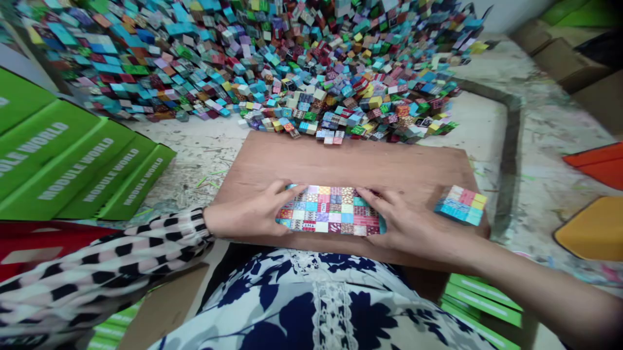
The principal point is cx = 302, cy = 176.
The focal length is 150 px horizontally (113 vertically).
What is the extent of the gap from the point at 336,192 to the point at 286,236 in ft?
0.46

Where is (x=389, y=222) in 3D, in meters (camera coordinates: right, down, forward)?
(0.118, 0.082, 0.209)

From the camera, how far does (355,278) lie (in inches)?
7.76

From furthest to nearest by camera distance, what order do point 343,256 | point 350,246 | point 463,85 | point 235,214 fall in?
point 463,85 → point 350,246 → point 343,256 → point 235,214

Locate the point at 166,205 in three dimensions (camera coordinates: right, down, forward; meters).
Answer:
(-0.287, 0.079, 0.325)

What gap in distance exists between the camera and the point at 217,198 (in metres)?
0.32

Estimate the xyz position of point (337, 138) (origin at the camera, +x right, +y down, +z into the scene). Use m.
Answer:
(0.082, -0.119, 0.359)

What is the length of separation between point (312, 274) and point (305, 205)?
0.401ft

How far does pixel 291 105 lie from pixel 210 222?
341mm

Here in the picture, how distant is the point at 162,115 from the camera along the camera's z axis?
43.3 cm

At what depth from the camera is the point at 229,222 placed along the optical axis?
18.5 centimetres

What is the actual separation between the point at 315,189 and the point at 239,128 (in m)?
0.32

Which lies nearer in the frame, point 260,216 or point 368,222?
point 260,216

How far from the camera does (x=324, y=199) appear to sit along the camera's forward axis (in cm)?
27.0

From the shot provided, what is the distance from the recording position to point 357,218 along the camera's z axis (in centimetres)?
25.5

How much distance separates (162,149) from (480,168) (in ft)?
2.37

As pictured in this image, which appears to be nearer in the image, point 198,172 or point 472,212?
point 472,212

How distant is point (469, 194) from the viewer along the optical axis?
29.6 cm

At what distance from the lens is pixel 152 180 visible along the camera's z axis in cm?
34.6

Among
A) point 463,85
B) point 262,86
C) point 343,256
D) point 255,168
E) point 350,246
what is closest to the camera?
point 343,256

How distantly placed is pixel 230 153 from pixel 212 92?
21.7cm

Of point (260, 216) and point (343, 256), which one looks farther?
point (343, 256)

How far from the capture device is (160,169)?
357 millimetres
